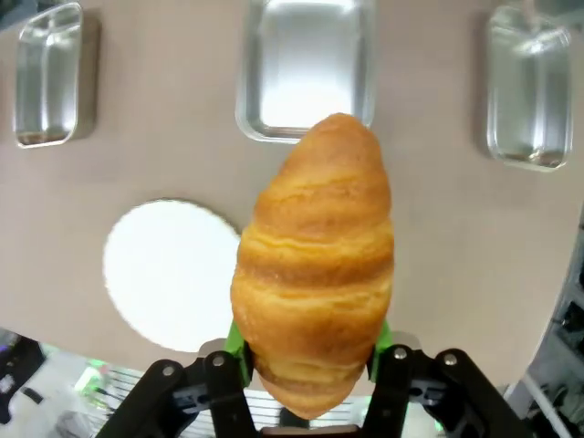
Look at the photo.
* **proximity winner the bread vs the steel tray:** the bread
* **the bread at column 315, row 265 / the steel tray at column 306, row 68 distance:** 0.31 meters
* **the bread width (real):** 0.05 meters
